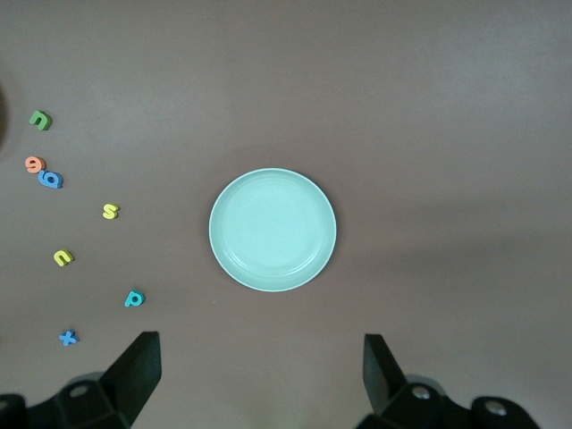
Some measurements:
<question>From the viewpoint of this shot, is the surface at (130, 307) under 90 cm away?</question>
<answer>Yes.</answer>
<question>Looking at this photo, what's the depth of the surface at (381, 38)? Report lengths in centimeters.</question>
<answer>50.2</answer>
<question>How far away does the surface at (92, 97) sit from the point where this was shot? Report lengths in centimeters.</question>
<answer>52.8</answer>
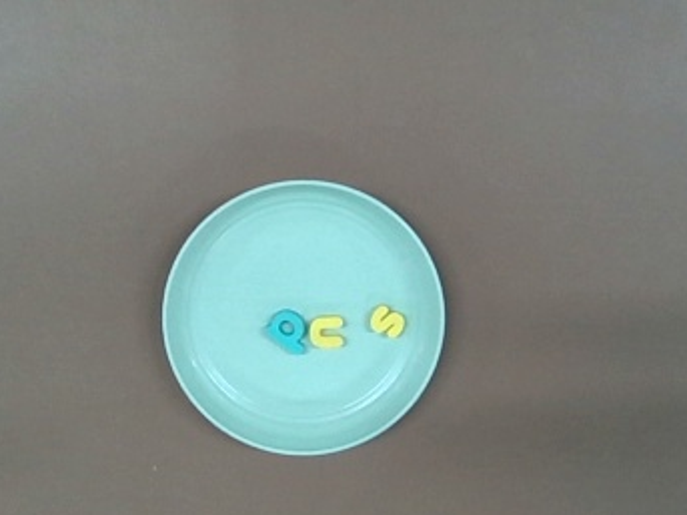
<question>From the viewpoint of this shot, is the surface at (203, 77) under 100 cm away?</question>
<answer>Yes.</answer>
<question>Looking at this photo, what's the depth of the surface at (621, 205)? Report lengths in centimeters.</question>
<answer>56.3</answer>
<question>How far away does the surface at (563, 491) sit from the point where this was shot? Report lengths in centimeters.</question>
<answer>59.4</answer>
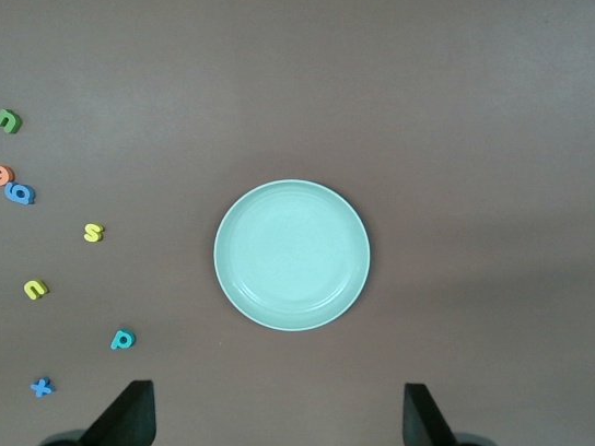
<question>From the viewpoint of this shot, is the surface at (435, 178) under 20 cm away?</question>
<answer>No.</answer>
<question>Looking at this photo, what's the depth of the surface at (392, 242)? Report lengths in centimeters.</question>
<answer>55.2</answer>
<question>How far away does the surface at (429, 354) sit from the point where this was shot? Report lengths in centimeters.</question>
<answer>57.6</answer>
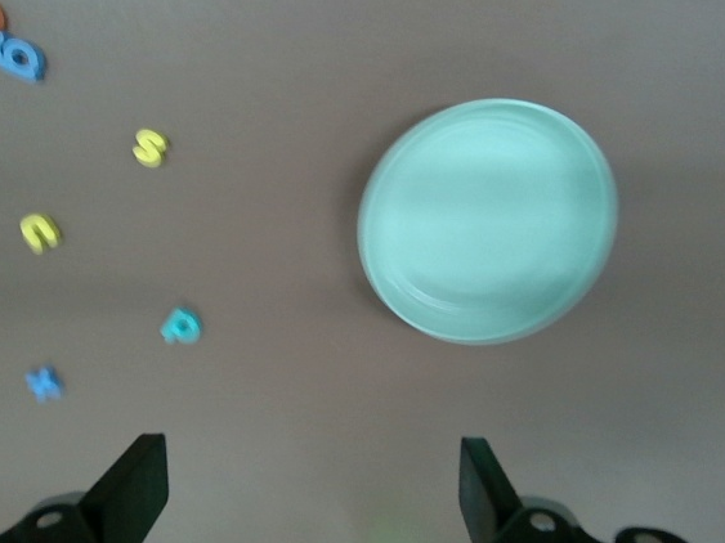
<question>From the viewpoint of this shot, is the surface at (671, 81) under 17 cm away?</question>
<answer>No.</answer>
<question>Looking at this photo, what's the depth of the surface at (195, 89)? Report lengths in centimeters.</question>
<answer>36.6</answer>
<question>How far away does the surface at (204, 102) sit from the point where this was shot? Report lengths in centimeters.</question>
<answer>37.0</answer>
